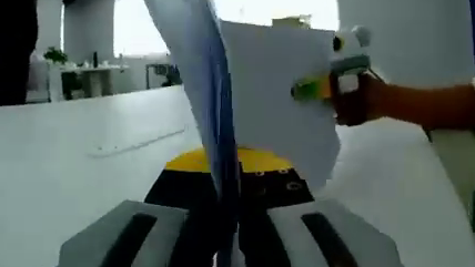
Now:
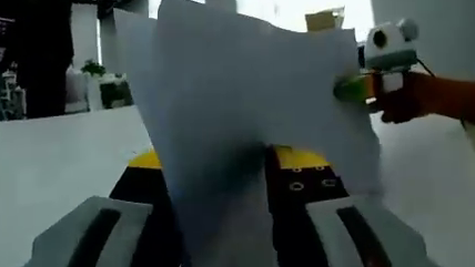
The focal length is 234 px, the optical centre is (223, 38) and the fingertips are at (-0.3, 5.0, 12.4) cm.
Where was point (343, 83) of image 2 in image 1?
[301, 83]
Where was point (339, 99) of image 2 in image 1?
[296, 98]
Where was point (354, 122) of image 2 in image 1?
[314, 122]
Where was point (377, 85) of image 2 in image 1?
[334, 86]
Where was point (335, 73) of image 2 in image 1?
[302, 73]
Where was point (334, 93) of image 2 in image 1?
[292, 93]
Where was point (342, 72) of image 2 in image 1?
[309, 72]
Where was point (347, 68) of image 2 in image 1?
[322, 71]
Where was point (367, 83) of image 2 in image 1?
[324, 84]
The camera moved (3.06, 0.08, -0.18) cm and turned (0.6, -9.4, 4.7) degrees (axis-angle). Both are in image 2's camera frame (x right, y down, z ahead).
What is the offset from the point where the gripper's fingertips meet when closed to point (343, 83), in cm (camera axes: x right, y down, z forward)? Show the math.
Same point in image 1: (301, 83)
Lens distortion: too large to triangulate
Depth ≈ 23.7 cm
Right of the camera ≈ 13.6 cm
Down from the camera ≈ 5.1 cm
Offset = (right, down, depth) - fingertips = (13.6, 5.1, 23.7) - (-0.3, 5.0, 12.4) = (13.9, 0.1, 11.3) cm
If I closed now, would that point be between the fingertips? no
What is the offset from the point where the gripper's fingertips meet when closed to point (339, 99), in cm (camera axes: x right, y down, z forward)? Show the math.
Same point in image 1: (296, 98)
Lens distortion: too large to triangulate
Depth ≈ 23.4 cm
Right of the camera ≈ 13.0 cm
Down from the camera ≈ 6.8 cm
Offset = (right, down, depth) - fingertips = (13.0, 6.8, 23.4) - (-0.3, 5.0, 12.4) = (13.3, 1.8, 11.0) cm
If I closed now, would that point be between the fingertips? no
